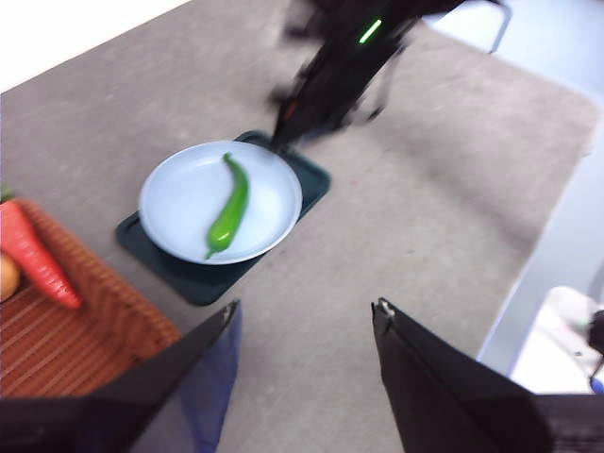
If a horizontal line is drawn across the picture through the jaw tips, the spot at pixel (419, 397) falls below it.
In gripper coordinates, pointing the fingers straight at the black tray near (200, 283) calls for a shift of 5.0 in to the left and 6.6 in down.
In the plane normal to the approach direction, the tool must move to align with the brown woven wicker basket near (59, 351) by 10.0 in to the left and 7.9 in down.
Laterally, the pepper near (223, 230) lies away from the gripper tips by 4.1 in to the left.
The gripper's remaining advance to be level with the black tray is 13.2 in.
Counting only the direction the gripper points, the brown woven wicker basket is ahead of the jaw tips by 9.9 in.
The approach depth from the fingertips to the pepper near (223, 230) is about 14.7 in.
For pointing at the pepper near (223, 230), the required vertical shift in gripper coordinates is down.
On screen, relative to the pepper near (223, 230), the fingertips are lower.
